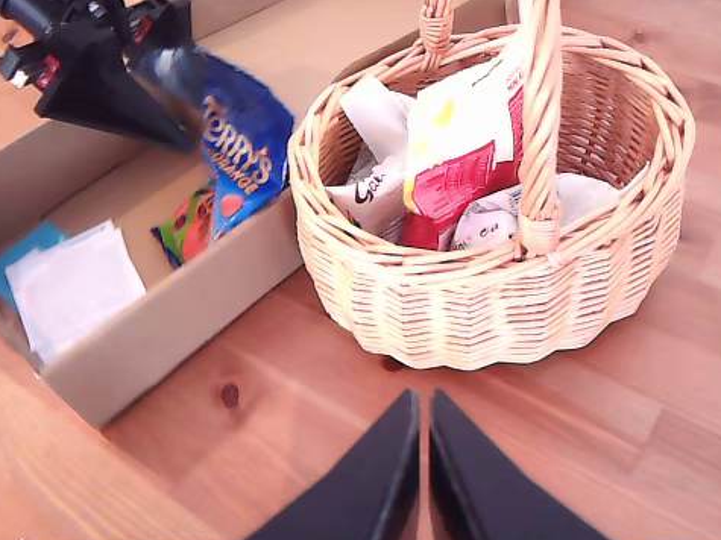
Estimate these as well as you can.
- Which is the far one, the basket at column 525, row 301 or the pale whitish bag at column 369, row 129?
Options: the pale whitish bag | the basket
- the pale whitish bag
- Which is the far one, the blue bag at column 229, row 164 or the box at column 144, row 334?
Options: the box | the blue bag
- the blue bag
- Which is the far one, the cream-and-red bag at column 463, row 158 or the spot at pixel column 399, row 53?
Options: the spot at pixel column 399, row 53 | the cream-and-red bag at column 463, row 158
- the spot at pixel column 399, row 53
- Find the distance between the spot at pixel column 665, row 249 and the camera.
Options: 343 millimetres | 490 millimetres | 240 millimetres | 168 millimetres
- 343 millimetres
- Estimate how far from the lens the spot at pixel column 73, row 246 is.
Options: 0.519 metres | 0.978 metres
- 0.519 metres
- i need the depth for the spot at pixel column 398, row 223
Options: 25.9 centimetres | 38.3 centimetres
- 38.3 centimetres
